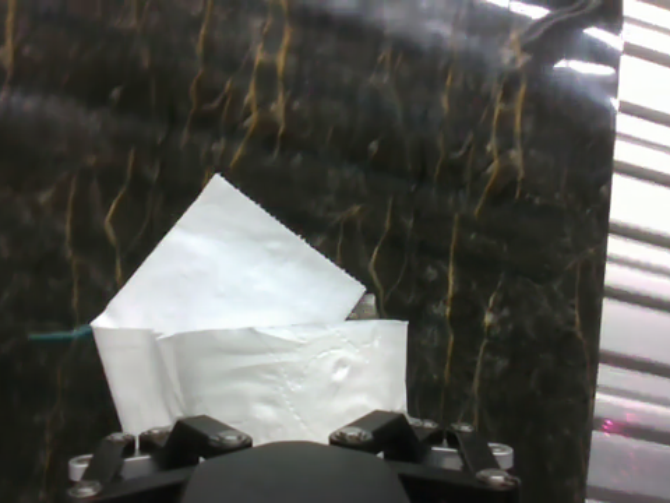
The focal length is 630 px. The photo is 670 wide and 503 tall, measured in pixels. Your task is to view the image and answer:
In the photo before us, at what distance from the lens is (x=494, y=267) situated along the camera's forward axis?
1.195 feet

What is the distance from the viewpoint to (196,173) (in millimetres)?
331

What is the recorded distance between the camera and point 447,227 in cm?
36.0

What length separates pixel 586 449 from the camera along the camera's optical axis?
1.202ft

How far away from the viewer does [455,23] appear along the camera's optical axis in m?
0.373

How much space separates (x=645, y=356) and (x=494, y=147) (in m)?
0.151

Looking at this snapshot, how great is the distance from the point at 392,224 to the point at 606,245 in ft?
0.430

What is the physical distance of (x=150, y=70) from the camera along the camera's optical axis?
33.1cm

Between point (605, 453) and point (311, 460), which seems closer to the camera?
point (311, 460)

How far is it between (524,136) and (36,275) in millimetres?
280

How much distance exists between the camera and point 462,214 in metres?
0.363

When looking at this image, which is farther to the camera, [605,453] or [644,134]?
[644,134]

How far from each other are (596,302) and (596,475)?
97mm

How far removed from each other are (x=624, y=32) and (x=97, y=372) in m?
0.367

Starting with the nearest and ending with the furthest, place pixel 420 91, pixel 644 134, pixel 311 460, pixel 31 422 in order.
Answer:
pixel 311 460 → pixel 31 422 → pixel 420 91 → pixel 644 134

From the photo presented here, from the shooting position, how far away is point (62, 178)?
31.6 cm

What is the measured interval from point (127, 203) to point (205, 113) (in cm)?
6.4

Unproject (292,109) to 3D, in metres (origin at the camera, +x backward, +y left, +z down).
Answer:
(-0.347, 0.024, -0.078)

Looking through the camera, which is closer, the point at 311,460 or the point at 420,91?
the point at 311,460

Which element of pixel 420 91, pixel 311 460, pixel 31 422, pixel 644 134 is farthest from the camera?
pixel 644 134

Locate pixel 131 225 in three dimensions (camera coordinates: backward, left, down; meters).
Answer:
(-0.321, 0.105, -0.013)

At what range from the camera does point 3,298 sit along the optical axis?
0.304 meters

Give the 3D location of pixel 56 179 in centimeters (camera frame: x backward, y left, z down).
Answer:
(-31.5, 14.2, -3.7)
